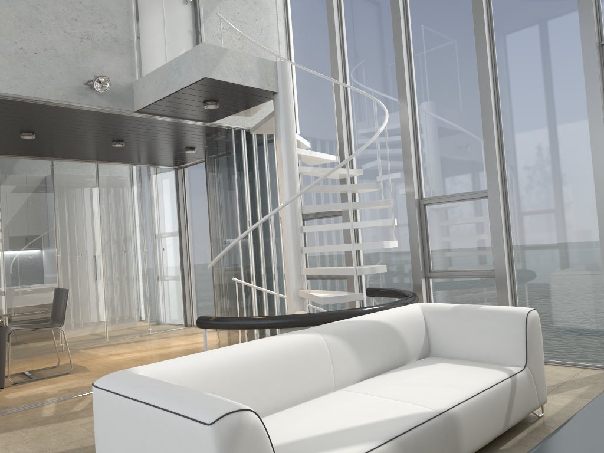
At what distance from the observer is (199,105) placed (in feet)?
17.2

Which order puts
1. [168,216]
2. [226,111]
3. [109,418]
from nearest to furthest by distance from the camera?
[109,418], [226,111], [168,216]

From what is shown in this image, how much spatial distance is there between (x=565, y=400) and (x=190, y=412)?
301cm

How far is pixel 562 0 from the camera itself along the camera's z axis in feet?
14.9

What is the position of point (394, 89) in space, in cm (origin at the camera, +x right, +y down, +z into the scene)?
(103, -151, 580)

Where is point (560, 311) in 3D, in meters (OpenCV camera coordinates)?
(2.28, 0.75, 4.61)

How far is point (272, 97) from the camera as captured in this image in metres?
5.15

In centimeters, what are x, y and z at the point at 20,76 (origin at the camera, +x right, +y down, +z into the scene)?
(-247, -131, 458)

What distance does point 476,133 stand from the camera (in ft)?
16.8

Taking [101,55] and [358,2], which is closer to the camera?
[101,55]

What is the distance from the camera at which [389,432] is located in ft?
7.47

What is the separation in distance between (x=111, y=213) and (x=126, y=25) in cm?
340

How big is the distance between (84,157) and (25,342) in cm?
264

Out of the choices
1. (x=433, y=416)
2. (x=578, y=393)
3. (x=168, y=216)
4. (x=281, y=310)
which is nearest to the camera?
(x=433, y=416)

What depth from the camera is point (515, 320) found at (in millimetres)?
3328

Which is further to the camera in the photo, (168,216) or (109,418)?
(168,216)

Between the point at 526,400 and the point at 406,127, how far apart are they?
3208 mm

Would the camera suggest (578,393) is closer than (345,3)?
Yes

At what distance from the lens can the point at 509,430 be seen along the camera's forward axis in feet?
10.4

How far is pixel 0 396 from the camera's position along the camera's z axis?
194 inches

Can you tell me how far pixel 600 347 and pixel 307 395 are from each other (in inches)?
116

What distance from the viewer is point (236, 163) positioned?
21.0 ft

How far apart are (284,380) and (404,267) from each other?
329cm
